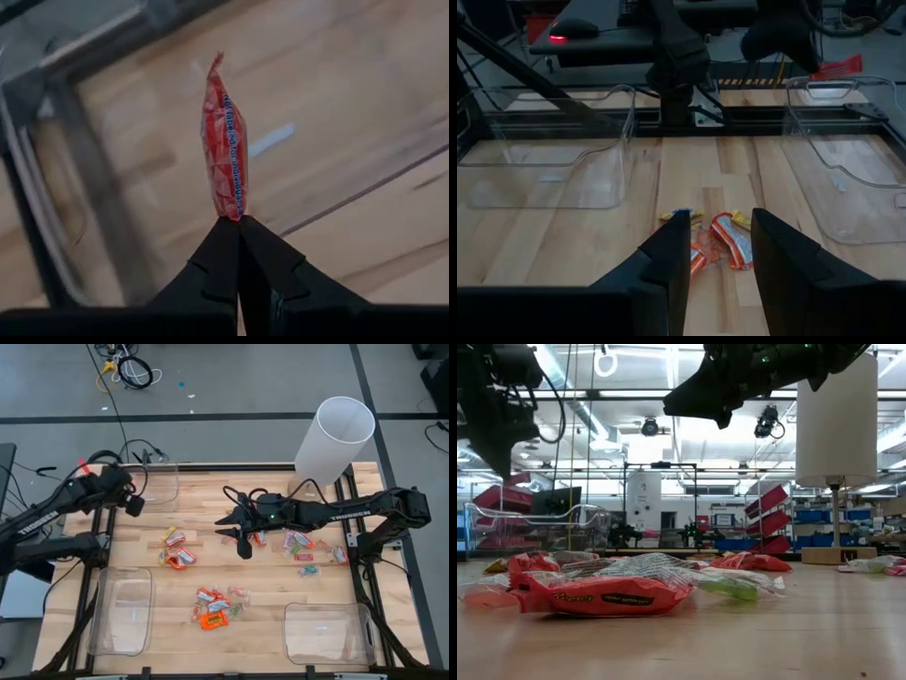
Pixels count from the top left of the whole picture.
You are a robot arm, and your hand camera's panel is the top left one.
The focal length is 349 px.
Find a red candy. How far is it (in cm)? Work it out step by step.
Pixel: (223, 138)
Edges: (202, 138), (246, 135)
Apparent size = √((246 − 202)² + (138 − 135)²) = 44 px
Real size ≈ 1.4 cm
Depth = focal length × real size ÷ apparent size = 349 × 1.4 ÷ 44 = 11.1 cm
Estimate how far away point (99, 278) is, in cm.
26.8
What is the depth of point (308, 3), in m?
0.279
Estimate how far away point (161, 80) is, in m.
0.290
